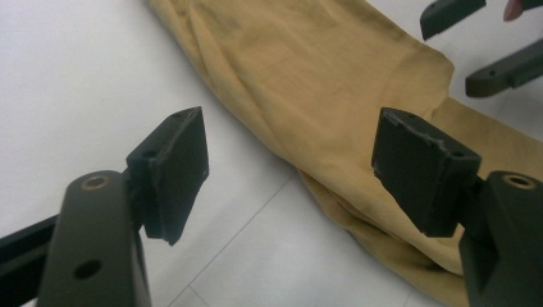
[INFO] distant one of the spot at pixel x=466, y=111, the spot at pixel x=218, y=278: the spot at pixel x=466, y=111
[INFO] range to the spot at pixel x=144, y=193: 7.6 cm
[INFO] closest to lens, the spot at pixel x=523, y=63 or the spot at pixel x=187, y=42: the spot at pixel x=523, y=63
